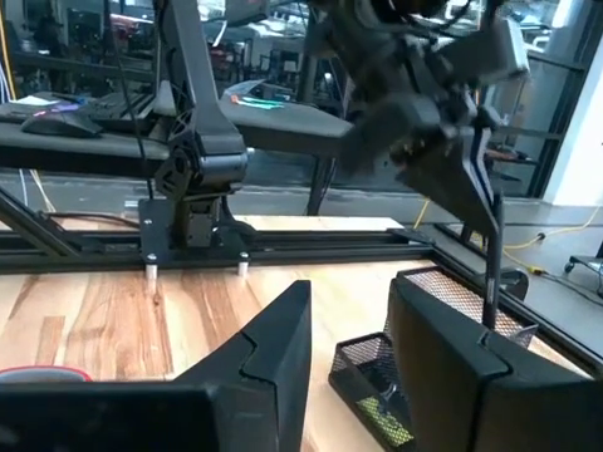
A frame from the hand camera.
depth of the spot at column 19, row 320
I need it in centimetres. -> Roughly 36.7 centimetres from the viewpoint.
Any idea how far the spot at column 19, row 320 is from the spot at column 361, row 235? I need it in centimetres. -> It comes to 45.5 centimetres.
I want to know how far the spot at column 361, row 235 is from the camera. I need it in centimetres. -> About 65.5 centimetres.
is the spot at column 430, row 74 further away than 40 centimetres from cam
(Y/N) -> N.
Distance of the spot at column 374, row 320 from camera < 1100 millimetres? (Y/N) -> Y.
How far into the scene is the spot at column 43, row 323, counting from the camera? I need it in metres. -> It's about 0.368 metres away.
